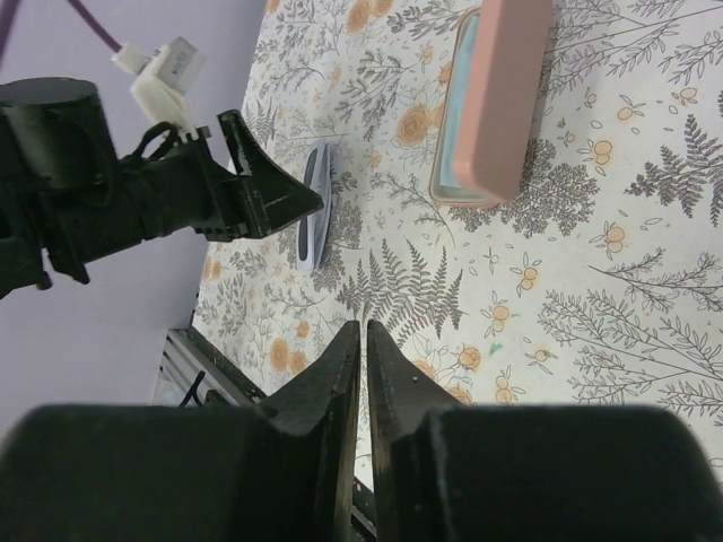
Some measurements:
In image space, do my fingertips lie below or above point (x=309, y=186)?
below
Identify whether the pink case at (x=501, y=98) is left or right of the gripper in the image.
right
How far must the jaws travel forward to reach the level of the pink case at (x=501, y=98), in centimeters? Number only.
18.3
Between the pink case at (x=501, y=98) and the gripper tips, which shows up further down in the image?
the gripper tips
